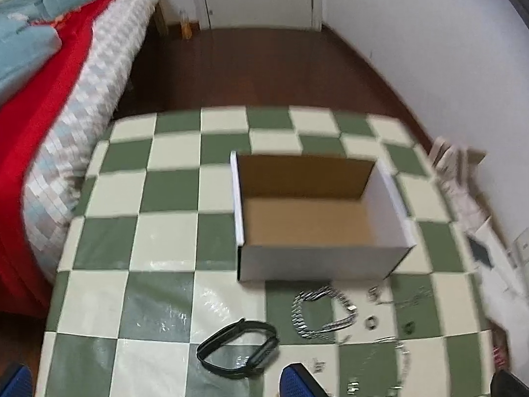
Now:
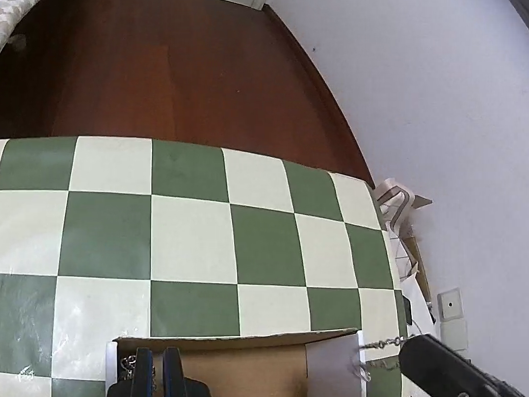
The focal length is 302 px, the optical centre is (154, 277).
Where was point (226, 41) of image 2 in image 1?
[298, 63]
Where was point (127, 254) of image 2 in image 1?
hidden
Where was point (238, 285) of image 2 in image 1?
hidden
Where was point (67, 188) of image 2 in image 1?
[200, 128]
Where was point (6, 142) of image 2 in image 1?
[156, 113]
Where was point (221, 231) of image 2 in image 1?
[293, 143]
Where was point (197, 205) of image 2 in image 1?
[277, 133]
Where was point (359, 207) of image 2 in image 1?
[393, 133]
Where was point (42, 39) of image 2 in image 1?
[146, 81]
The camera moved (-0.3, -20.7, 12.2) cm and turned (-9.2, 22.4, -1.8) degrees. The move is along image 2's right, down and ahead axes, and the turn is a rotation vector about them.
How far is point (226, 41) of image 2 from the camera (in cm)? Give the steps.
In image 1: (298, 63)
Lens distortion: too large to triangulate
Estimated depth: about 108.1 cm
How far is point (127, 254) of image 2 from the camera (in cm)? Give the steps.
In image 1: hidden, so can't triangulate
Estimated depth: about 24.1 cm
